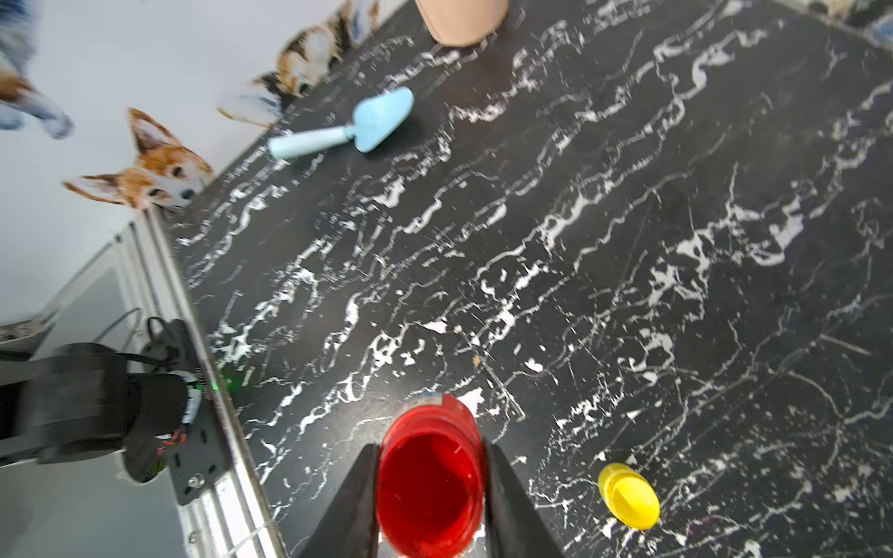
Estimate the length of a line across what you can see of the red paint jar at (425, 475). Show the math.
Real size: about 2.9 cm
Opposite edges: (376, 475), (488, 475)
Apparent size = 488 - 376 = 112 px
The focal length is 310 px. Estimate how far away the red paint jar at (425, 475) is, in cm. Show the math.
Distance from the camera = focal length * real size / apparent size = 310 * 2.9 / 112 = 8.0 cm
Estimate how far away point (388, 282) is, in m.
0.347
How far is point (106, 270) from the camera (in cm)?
48.2
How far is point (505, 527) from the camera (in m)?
0.068
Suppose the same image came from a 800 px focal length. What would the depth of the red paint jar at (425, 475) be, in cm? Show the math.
Distance from the camera = focal length * real size / apparent size = 800 * 2.9 / 112 = 20.7 cm
